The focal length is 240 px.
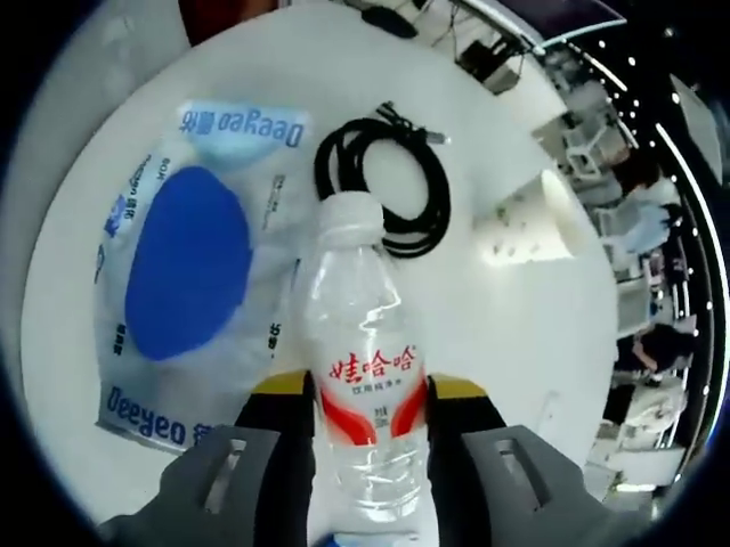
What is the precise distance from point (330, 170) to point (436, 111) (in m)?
0.166

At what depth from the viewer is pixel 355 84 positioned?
181 mm

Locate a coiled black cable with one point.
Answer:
[382, 188]

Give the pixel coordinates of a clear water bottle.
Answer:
[359, 376]

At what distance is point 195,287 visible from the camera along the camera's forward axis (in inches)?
3.89

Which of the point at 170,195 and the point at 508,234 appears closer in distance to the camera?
the point at 170,195

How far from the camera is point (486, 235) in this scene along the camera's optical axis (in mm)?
185

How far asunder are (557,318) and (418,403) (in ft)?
0.913

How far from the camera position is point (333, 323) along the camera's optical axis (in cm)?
8.7

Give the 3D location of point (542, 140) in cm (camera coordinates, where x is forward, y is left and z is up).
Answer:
(176.3, -178.0, 132.8)

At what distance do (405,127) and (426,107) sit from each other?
0.256 ft

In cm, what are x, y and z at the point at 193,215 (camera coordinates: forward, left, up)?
(10.4, 9.6, 2.9)

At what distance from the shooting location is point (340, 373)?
0.082 meters

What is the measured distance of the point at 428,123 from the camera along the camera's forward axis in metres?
0.207

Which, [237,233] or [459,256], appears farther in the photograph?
[459,256]

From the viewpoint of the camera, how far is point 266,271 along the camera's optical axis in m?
0.115

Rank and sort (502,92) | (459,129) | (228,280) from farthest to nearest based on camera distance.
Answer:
1. (502,92)
2. (459,129)
3. (228,280)

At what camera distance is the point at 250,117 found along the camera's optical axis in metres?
0.112

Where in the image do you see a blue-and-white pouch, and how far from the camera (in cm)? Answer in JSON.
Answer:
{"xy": [188, 274], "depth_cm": 9.9}

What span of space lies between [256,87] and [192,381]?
21.3 centimetres

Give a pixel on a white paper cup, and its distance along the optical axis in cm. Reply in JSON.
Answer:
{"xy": [530, 217], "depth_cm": 13.9}
